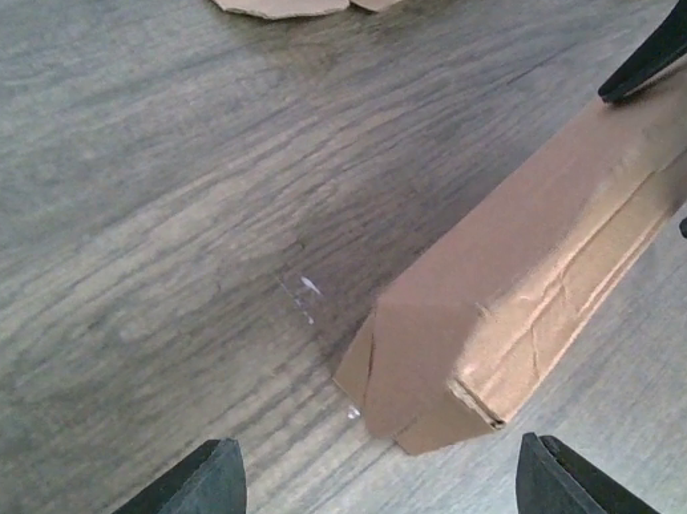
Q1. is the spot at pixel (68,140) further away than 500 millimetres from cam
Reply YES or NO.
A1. NO

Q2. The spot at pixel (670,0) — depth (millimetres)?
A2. 398 millimetres

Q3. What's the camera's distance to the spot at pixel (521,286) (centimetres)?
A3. 14.9 centimetres

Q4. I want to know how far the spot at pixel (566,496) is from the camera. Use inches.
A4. 2.8 inches

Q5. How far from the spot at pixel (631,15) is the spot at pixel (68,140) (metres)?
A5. 0.390 metres

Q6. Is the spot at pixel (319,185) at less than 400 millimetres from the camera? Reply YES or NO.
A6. YES

